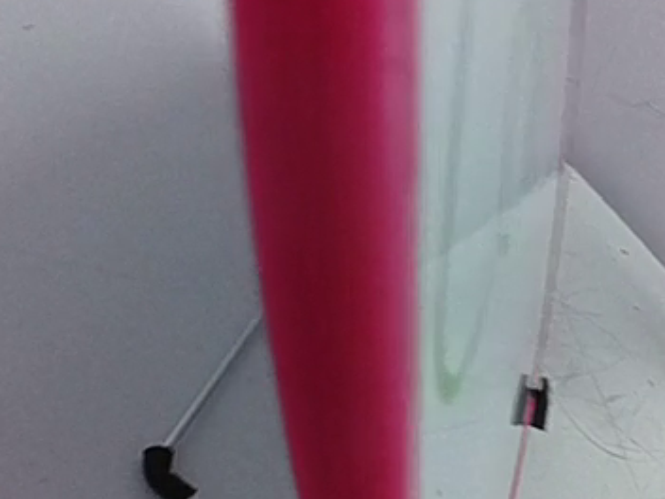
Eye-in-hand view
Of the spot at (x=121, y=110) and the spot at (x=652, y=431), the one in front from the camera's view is the spot at (x=121, y=110).
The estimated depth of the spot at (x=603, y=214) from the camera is 26 in.
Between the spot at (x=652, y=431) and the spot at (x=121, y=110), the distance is 17 in.
